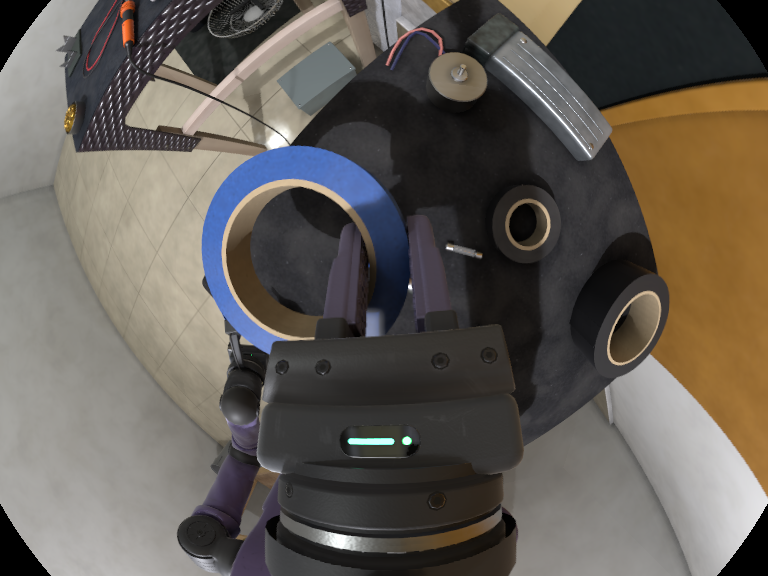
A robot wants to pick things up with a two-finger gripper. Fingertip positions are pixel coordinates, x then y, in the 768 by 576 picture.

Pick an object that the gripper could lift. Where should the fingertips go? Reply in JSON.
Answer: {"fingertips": [[506, 269], [532, 174]]}

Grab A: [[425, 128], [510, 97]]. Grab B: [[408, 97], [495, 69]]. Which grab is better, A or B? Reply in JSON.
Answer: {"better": "B", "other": "slips"}

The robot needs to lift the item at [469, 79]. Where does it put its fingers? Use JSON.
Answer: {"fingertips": [[415, 67], [493, 102]]}

